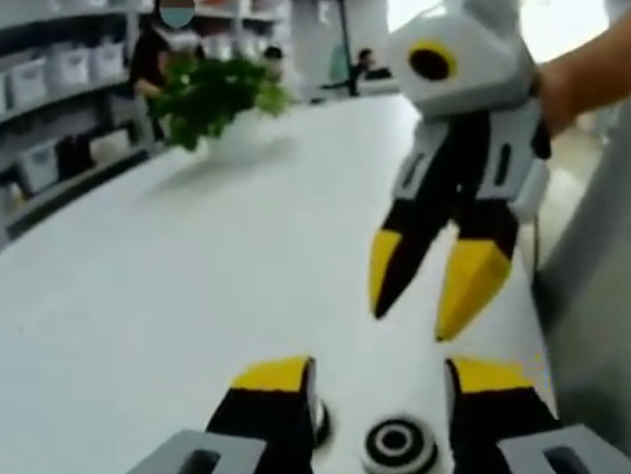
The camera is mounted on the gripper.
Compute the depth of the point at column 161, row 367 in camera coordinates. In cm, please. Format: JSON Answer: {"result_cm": 24.8}
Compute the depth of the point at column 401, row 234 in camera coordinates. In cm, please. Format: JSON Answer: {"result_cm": 17.3}
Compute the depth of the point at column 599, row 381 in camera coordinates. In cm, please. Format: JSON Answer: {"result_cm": 14.6}
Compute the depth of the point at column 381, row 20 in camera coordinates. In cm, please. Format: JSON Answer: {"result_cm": 413.1}
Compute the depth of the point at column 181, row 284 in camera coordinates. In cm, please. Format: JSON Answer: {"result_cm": 36.1}
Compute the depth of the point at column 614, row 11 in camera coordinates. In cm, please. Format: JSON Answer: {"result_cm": 239.0}
